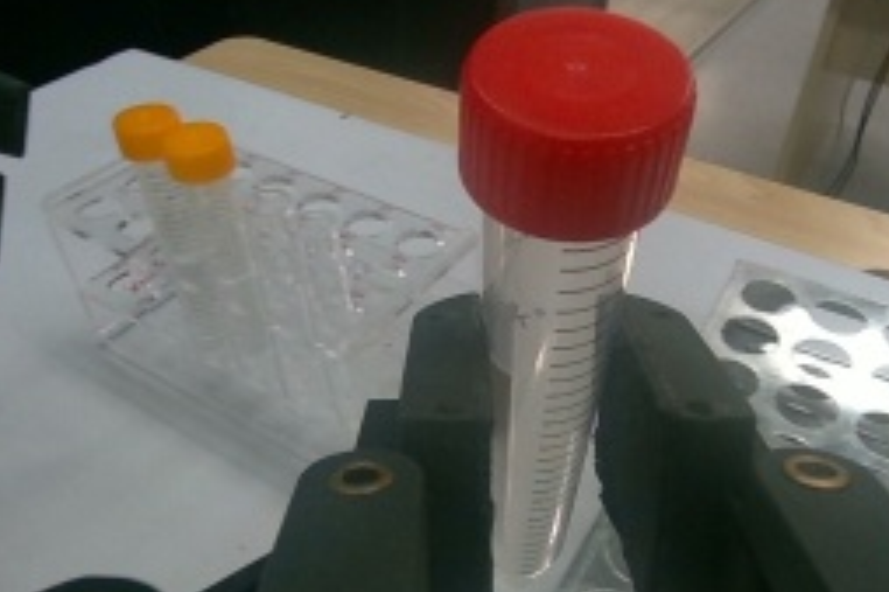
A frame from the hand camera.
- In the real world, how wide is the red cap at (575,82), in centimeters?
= 1.7
